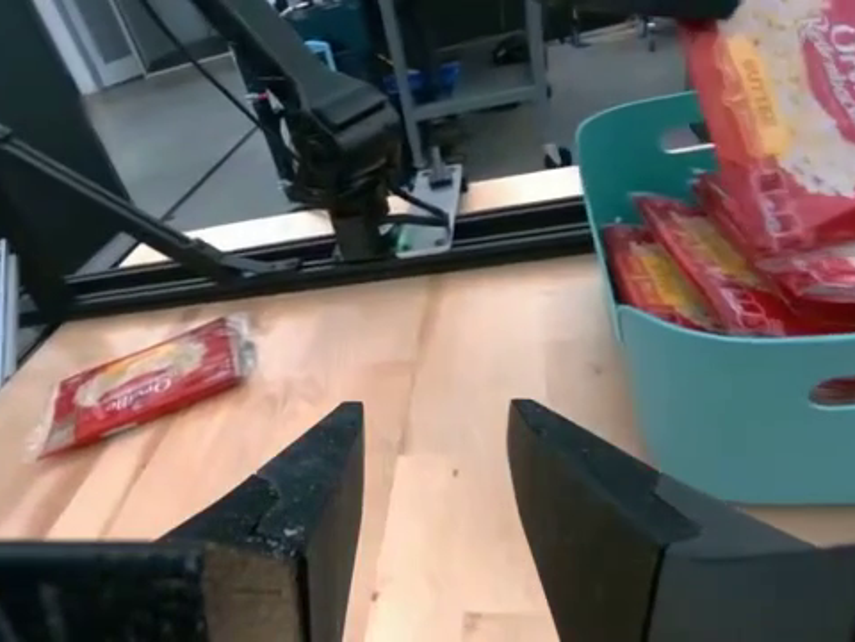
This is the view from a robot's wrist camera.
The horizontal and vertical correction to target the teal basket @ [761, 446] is 5.8 inches to the right and 3.0 inches down.
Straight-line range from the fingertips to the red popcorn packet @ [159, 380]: 16.1 inches.
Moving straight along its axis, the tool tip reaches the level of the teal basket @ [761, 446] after 4.3 inches.
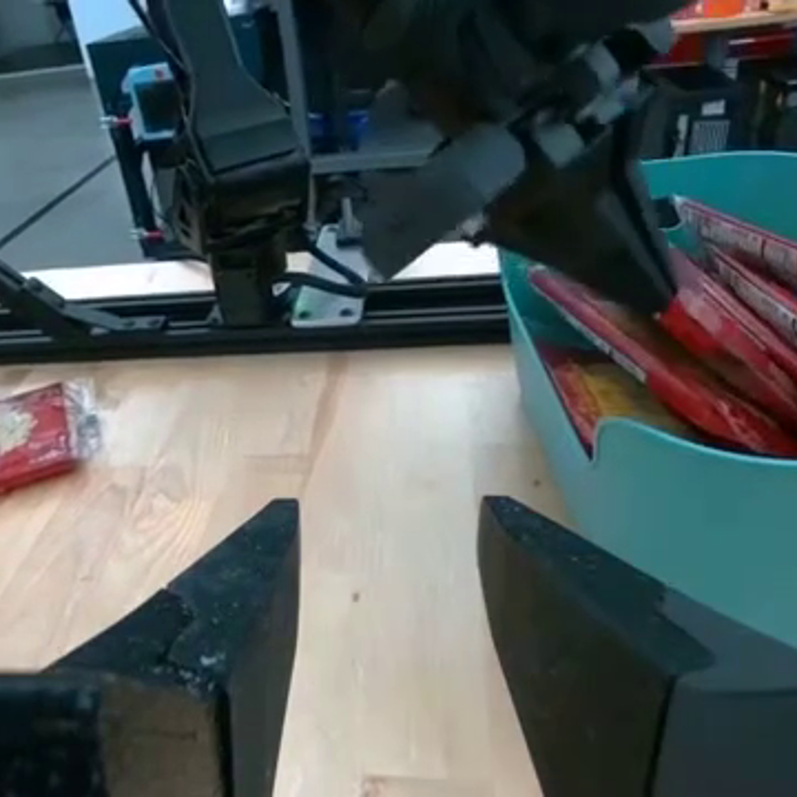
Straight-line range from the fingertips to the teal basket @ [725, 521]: 6.6 inches.
